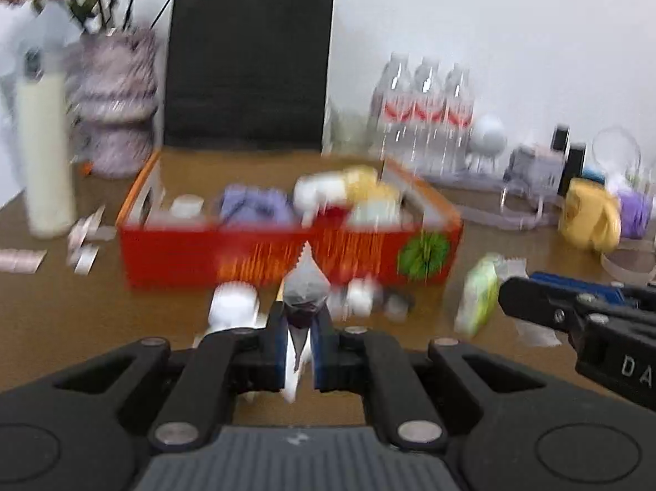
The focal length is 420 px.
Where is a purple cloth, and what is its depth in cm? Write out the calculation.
Position in the image: (244, 204)
Edges: (221, 204), (291, 206)
Apparent size = sqrt((291 - 221)^2 + (206 - 204)^2) = 70 px
Physical size ≈ 9.2 cm
Distance from the camera = focal length * physical size / apparent size = 420 * 9.2 / 70 = 55.2 cm
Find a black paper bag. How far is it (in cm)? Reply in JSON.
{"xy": [247, 64], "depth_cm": 59.9}
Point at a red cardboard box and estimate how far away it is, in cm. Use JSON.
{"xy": [164, 252], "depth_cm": 34.8}
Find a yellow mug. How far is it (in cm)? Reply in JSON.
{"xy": [590, 222], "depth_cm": 51.5}
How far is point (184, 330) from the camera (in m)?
0.32
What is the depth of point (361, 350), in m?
0.10
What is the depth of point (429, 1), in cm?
67.5
